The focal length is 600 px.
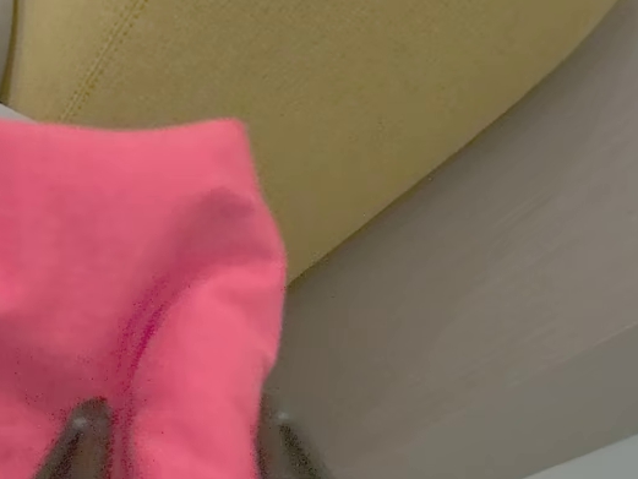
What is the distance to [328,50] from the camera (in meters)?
0.422

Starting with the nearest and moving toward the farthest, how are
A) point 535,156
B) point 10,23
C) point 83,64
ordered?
point 83,64, point 10,23, point 535,156

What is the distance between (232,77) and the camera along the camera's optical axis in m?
0.413

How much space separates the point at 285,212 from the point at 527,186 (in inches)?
6.94

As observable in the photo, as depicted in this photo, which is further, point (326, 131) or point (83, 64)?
point (326, 131)

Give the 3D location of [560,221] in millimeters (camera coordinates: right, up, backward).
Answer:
(164, 9, -479)

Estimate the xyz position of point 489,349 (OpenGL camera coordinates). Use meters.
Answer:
(0.124, -0.083, -0.481)

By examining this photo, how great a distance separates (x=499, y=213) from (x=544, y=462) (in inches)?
11.45

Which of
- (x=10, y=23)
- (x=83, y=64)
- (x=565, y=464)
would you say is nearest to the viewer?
(x=83, y=64)

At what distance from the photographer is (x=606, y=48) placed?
1.637ft

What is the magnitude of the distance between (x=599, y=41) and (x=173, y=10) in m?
0.302

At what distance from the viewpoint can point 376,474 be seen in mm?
555

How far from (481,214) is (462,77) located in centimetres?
10.4

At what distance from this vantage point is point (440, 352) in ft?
1.647

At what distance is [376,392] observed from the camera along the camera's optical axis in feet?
1.721

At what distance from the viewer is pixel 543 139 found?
0.506m

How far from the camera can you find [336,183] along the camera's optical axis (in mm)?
514

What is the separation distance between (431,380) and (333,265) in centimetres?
14.3

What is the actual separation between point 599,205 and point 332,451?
0.274m

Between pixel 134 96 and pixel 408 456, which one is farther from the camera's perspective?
pixel 408 456

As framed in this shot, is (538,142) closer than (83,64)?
No

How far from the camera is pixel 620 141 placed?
0.472 meters

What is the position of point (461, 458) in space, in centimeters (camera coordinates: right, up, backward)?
(13.1, -20.0, -56.8)
